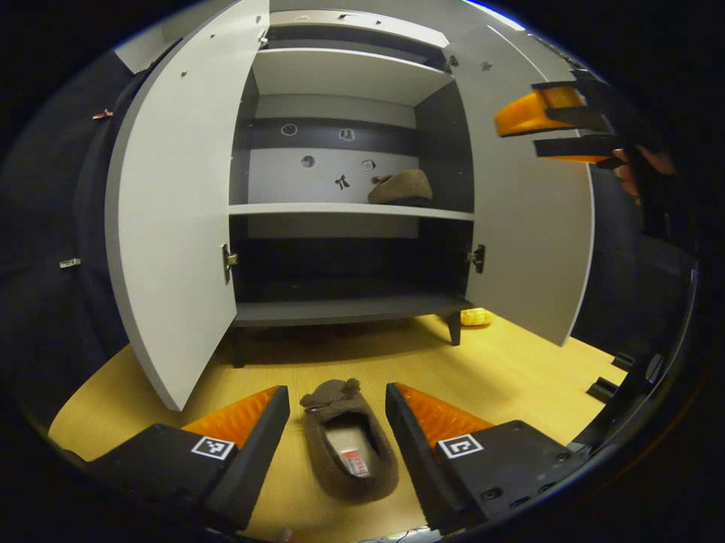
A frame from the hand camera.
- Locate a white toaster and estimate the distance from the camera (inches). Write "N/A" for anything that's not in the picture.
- N/A
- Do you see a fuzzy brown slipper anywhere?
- yes
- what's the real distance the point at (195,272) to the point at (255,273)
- 15.6 inches
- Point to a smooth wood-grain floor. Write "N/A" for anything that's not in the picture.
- (503,369)
